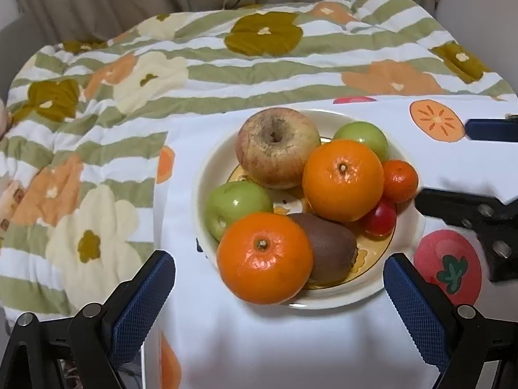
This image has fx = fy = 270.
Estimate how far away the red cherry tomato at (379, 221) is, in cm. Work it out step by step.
True span ≈ 3.3 cm
Edges: (366, 236), (395, 206)
Span in pixels = √((395 − 366)² + (236 − 206)²) = 42 px
Distance from the camera = focal length × true span / span in pixels = 270 × 3.3 / 42 = 21.2 cm
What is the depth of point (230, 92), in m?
0.66
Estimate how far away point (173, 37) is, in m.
0.92
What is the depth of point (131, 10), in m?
0.94
